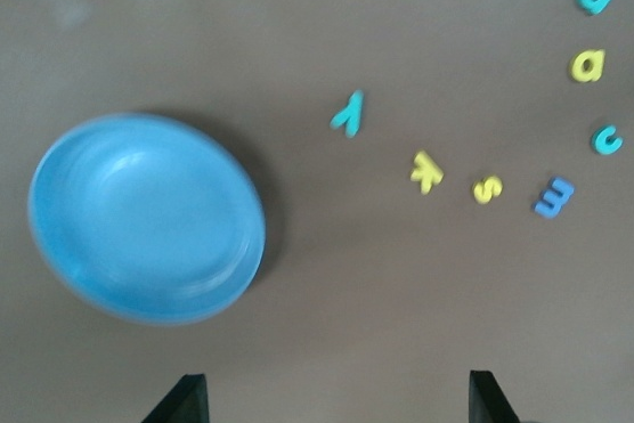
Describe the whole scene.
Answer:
A round blue dish sits on the left of a plain grey-brown surface. Several small letter shapes in yellow, blue and turquoise are scattered toward the upper right. Two dark gripper fingers poke in at the bottom edge.
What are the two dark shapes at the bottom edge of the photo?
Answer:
They are the fingers of the gripper.
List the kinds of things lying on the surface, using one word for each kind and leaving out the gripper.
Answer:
plate, letters
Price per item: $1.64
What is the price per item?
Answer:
The price per item is $1.64.
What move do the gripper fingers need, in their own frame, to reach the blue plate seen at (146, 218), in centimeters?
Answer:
19.3 centimetres left, 3.7 centimetres up, 24.2 centimetres forward
